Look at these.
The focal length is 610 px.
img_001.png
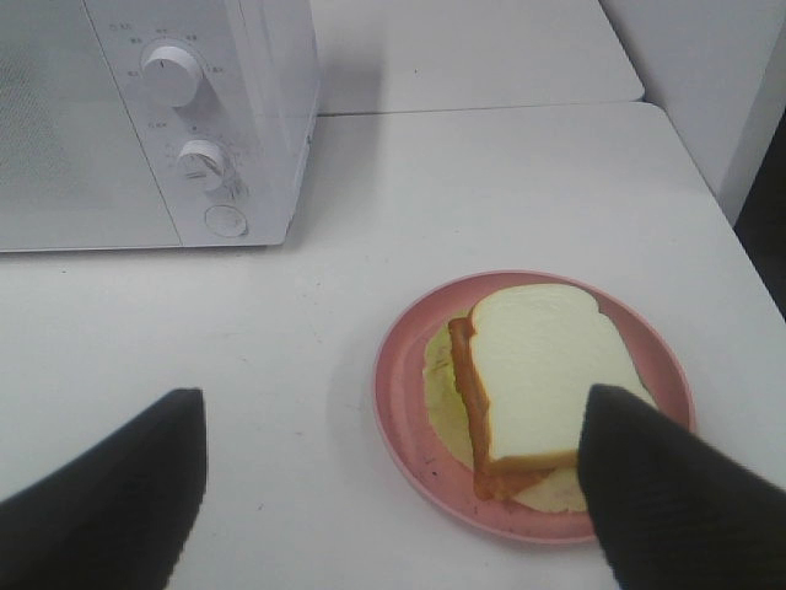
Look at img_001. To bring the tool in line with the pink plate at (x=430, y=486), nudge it right.
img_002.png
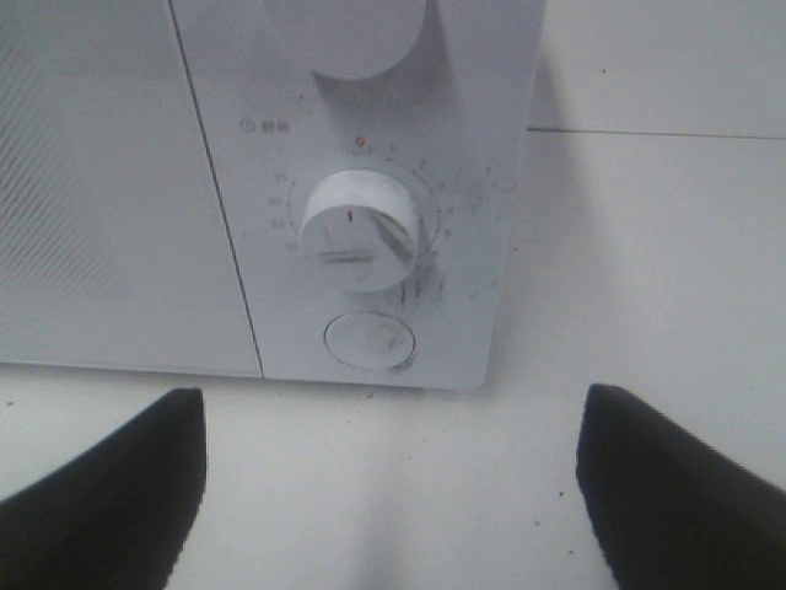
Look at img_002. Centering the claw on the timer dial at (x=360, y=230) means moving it 0.8 cm left and 1.9 cm up.
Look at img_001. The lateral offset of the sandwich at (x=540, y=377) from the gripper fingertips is 9.9 cm right.
